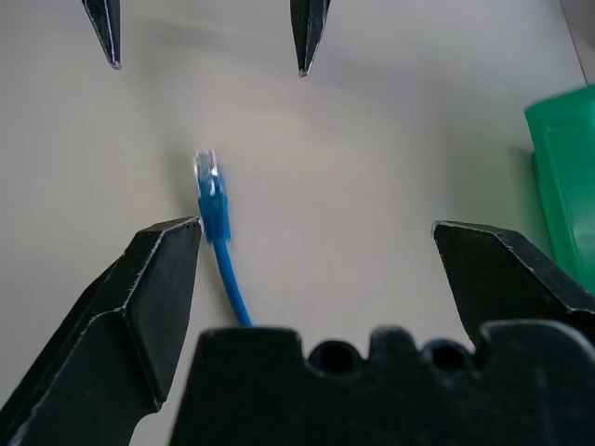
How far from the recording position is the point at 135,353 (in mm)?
62

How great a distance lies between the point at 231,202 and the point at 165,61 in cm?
7.5

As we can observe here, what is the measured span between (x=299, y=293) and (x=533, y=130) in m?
0.147

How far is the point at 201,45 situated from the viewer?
0.180 meters

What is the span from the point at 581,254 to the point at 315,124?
141mm

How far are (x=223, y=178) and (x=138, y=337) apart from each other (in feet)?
0.363

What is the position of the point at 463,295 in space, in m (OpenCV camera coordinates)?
(0.042, 0.018, 0.088)

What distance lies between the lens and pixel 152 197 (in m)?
0.152

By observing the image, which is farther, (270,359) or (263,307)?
(263,307)

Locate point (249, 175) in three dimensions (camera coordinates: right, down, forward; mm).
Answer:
(-19, -22, 168)

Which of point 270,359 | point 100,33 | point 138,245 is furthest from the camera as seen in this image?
point 100,33

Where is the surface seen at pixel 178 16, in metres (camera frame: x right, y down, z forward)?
(-0.056, -0.102, 0.179)

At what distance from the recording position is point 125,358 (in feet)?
0.203

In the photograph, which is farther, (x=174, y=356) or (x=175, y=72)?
(x=175, y=72)

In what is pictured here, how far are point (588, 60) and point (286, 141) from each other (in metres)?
0.248

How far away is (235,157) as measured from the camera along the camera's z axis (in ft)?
0.554

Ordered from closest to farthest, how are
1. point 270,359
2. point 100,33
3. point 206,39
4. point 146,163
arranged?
1. point 270,359
2. point 100,33
3. point 146,163
4. point 206,39

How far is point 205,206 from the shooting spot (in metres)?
0.155

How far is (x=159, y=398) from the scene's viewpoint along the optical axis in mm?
69

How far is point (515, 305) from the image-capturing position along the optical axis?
68 mm

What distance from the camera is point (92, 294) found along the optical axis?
0.062 meters

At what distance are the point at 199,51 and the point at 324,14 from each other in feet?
0.223
